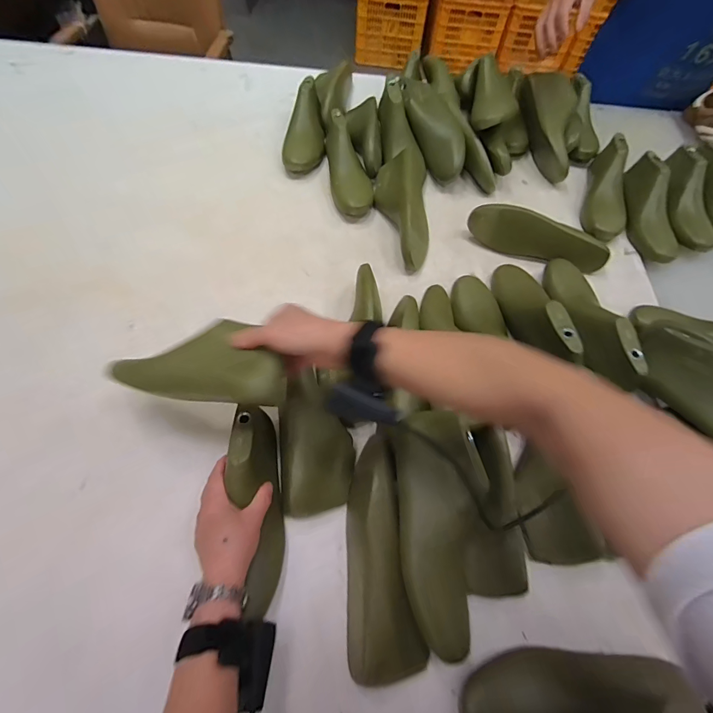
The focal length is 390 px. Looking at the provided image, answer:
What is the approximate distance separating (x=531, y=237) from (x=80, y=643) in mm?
847

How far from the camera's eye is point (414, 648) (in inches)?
15.88

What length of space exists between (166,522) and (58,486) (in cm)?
14.6

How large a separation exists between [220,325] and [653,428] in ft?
1.263

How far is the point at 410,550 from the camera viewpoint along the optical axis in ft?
1.330

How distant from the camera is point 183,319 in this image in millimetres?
613

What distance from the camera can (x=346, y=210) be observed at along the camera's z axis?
0.733 meters

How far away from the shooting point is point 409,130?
0.779m

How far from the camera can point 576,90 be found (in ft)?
2.797

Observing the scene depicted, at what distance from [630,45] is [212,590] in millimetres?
1395

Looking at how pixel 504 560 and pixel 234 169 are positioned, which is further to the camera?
pixel 234 169

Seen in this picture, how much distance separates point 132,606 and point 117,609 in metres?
0.016

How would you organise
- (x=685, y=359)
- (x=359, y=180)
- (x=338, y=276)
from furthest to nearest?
(x=359, y=180) > (x=338, y=276) > (x=685, y=359)

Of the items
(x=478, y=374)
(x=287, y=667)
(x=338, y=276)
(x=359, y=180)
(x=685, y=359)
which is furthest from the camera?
(x=359, y=180)

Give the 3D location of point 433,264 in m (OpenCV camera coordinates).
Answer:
(0.136, -0.162, 0.686)

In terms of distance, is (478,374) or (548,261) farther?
(548,261)

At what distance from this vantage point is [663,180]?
2.350ft

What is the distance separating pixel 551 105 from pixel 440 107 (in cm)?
24.5

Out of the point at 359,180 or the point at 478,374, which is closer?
the point at 478,374

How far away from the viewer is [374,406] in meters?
0.359

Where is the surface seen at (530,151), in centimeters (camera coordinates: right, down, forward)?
(38.9, -45.7, 86.4)

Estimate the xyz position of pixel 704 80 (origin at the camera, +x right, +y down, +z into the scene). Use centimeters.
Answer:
(83.0, -65.8, 92.3)

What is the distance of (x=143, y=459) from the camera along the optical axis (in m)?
0.532
